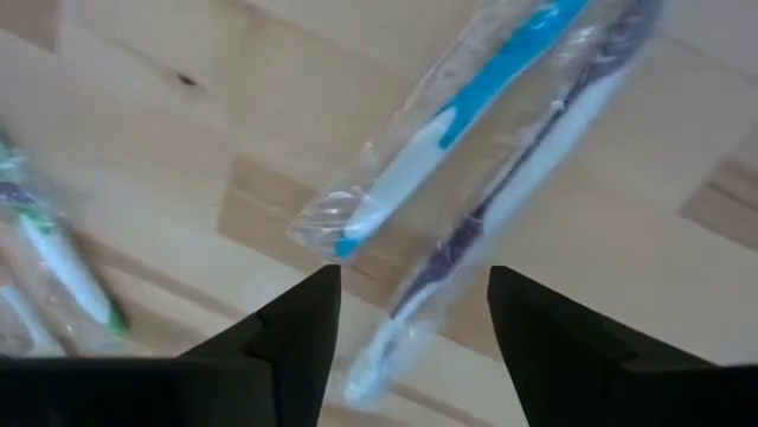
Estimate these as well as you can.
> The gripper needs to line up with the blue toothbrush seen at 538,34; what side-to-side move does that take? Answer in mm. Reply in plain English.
37 mm right or so.
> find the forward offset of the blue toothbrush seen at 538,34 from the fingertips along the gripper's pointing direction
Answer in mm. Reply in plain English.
31 mm in the pointing direction.
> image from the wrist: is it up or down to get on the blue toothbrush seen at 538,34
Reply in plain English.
Shift up, then it points at the blue toothbrush seen at 538,34.
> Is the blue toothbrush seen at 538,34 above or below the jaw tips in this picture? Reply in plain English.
In the picture, the blue toothbrush seen at 538,34 is above the jaw tips.
